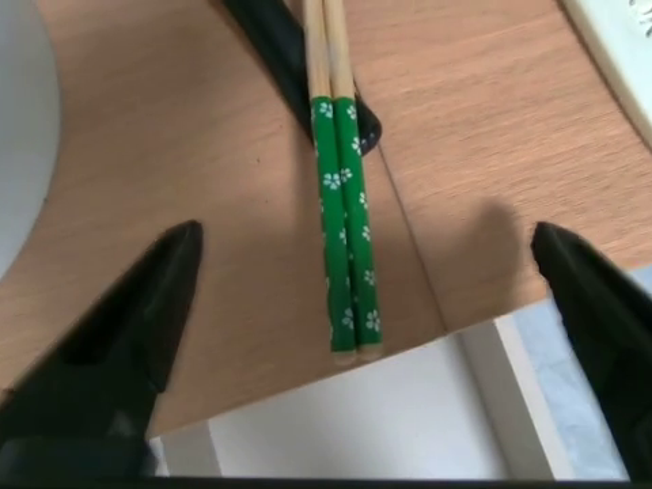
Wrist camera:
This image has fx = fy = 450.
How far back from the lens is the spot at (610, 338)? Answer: 3in
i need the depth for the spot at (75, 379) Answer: 3in
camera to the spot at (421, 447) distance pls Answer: 20in
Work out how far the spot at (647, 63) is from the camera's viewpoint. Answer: 6in
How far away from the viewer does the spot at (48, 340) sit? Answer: 5in
